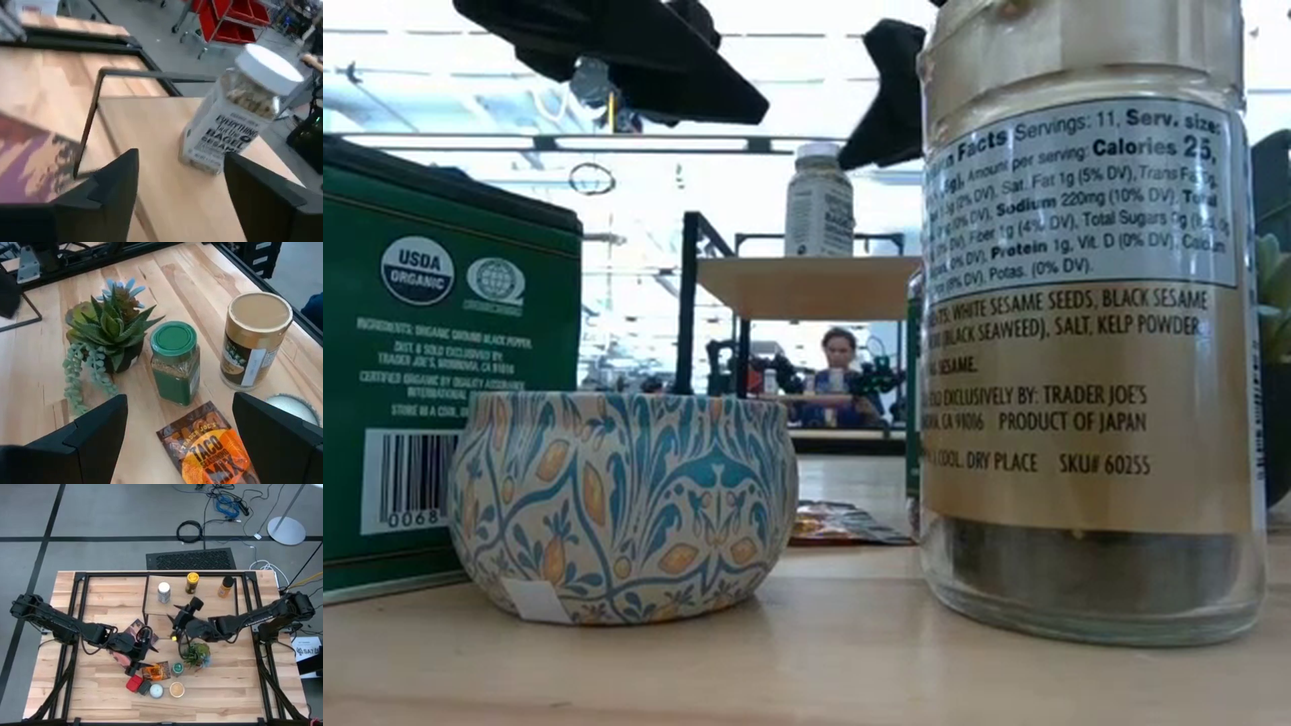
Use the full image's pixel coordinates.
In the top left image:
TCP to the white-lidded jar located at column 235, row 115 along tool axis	5.5 cm
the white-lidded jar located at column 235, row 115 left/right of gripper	right
